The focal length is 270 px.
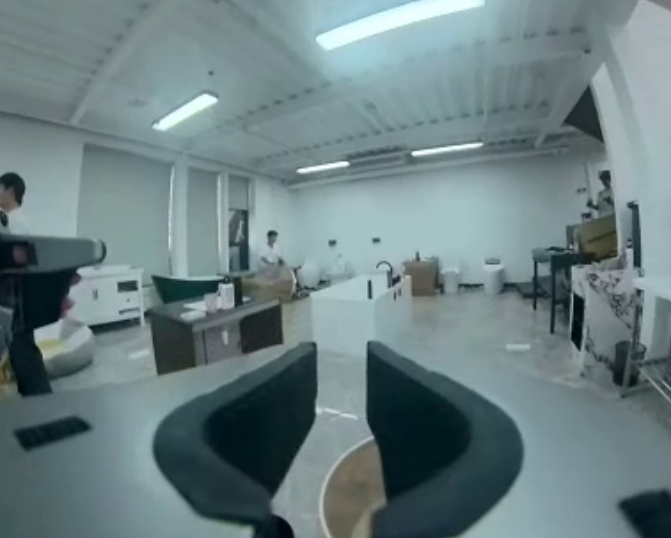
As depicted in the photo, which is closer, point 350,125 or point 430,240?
point 350,125

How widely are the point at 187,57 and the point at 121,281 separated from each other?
2750 mm

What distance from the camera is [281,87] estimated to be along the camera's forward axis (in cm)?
248.8

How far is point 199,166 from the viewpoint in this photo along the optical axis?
4.275 m

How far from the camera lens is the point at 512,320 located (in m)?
2.913

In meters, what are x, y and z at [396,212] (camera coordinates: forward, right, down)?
(5.171, 1.231, -1.116)

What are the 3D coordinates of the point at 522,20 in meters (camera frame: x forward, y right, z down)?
(1.320, 1.583, -1.969)

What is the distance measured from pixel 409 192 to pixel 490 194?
5.116ft

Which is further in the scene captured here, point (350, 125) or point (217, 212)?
point (217, 212)

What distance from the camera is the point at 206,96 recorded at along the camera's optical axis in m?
2.015

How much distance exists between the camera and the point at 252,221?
5.254 m

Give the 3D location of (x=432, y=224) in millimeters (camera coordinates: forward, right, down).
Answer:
(4904, 1864, -815)

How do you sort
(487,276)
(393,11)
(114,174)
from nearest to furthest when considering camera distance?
(393,11), (114,174), (487,276)

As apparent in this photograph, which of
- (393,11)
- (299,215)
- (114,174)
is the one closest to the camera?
(393,11)

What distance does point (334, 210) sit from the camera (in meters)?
5.822

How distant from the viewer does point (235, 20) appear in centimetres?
142.2

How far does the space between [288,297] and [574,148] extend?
5.765m

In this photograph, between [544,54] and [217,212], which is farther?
[217,212]

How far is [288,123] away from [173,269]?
118.58 inches

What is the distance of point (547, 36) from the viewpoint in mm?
1414

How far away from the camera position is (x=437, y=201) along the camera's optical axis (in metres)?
4.790

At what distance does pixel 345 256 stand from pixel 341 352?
3392 mm

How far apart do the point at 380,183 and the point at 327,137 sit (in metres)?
1.642
